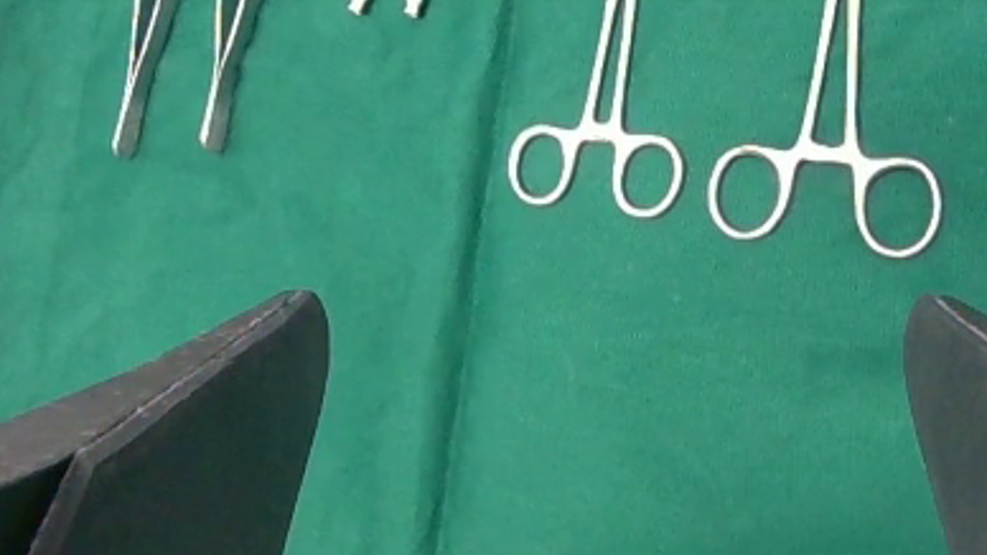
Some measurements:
- Along the approach direction, how far is the cloth at pixel (616, 540) past the fingertips (mm)?
= 27
- How far left or right of the fingertips is the cloth at pixel (616, 540) (mm)? Positive means right.
= 3
